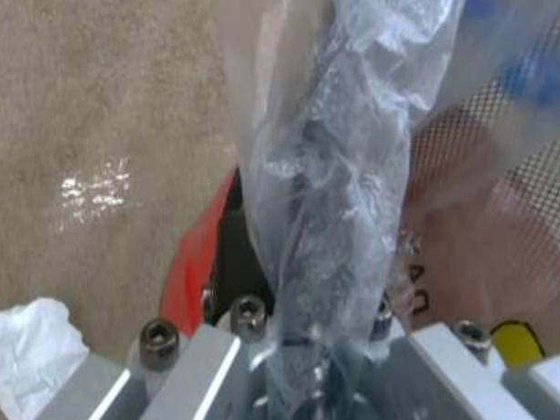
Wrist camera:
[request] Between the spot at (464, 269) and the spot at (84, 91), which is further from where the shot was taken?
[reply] the spot at (84, 91)
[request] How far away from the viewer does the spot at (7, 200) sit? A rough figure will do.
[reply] about 16 inches
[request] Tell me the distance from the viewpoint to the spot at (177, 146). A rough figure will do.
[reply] about 19 inches
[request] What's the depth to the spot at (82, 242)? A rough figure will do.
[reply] about 17 inches
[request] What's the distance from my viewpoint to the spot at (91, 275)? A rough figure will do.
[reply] about 17 inches
